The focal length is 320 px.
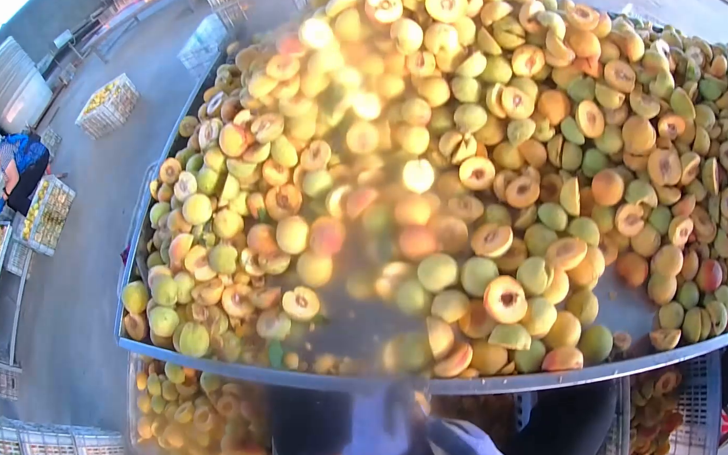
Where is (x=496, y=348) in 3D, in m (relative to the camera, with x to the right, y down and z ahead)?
(0.190, 0.173, 0.415)

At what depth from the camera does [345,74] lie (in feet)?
1.674

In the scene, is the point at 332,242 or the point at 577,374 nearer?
the point at 577,374

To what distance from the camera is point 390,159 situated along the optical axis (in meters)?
0.562

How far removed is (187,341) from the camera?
1.531 feet

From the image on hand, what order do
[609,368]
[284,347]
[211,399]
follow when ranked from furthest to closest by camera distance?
1. [211,399]
2. [284,347]
3. [609,368]

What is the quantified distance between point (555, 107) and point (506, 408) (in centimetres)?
60.0

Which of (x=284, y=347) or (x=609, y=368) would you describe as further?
(x=284, y=347)

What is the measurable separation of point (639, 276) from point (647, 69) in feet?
1.272

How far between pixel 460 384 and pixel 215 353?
0.428 metres

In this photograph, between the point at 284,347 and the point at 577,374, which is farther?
the point at 284,347

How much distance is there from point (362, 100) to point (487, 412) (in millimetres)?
657

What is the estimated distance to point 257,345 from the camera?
1.687 feet

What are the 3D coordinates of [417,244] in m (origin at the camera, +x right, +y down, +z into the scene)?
(0.082, 0.026, 0.488)

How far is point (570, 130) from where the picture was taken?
1.569 feet

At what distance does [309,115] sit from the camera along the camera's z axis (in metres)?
0.554

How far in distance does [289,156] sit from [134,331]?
1.700 feet

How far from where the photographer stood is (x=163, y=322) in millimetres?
493

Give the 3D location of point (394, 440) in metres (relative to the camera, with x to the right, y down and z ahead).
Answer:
(0.029, 0.226, 0.289)

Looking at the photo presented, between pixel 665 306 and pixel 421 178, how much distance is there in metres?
0.521

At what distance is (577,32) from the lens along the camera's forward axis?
391 mm

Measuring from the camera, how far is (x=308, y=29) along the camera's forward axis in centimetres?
46.9

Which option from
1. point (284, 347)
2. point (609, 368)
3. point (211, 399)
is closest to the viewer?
point (609, 368)
